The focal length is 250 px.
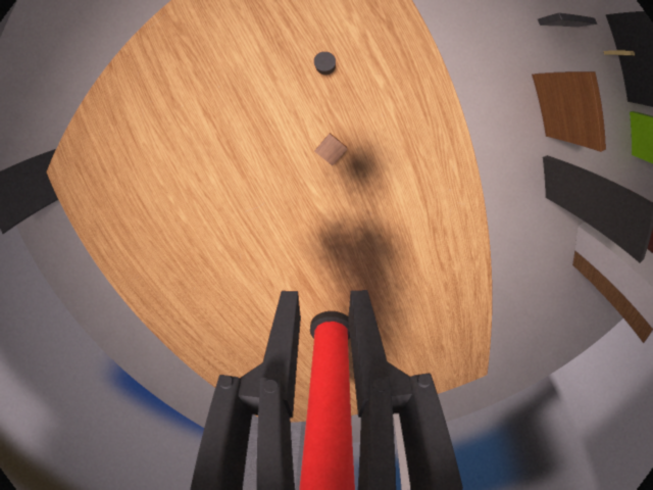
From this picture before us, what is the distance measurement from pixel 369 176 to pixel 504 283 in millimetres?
1881

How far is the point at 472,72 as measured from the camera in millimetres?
932

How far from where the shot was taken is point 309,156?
34.0cm

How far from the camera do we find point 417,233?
392mm

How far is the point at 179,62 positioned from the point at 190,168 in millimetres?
183

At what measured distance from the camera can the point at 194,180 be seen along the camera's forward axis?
0.358 meters

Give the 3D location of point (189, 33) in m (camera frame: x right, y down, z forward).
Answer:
(-0.213, -0.328, 0.237)

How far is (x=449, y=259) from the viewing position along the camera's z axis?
415 mm

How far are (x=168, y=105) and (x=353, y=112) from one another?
0.295m

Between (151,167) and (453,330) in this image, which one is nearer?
(151,167)

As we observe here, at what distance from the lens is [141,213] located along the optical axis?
1.277 ft

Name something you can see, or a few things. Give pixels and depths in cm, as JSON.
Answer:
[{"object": "cylinder", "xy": [324, 62], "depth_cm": 24.9}, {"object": "block", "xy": [331, 149], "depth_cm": 30.5}]

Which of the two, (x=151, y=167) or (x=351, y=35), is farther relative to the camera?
(x=151, y=167)

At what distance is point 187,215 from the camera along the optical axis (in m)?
0.390

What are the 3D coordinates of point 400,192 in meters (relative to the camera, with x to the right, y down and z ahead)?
(0.114, -0.081, 0.360)

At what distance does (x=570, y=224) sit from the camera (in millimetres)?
1302

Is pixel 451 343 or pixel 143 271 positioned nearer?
pixel 143 271

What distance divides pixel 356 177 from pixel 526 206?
1628mm
